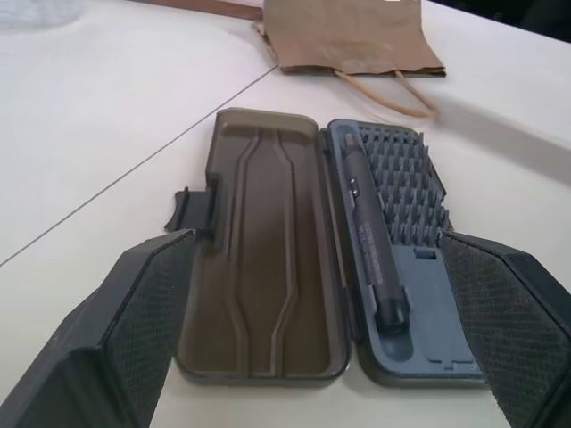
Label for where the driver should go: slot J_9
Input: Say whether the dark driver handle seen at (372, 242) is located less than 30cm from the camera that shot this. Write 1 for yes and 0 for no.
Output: 1
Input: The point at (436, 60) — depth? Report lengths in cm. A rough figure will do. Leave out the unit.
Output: 42
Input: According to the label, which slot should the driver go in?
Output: The driver should go in slot J_9.
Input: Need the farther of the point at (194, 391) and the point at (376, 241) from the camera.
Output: point at (376, 241)
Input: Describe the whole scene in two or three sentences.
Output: An open plastic case lies on a white table, with an empty brown half on the left and a blue-grey half on the right holding a dark pen-shaped driver and rows of small bits. A brown paper bag with cord handles lies behind it. Two dark, textured gripper fingers reach in from the lower corners.
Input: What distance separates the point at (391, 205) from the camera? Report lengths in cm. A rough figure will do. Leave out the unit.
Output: 22
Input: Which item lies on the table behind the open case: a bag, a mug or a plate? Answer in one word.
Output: Bag
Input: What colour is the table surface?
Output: White or off-white
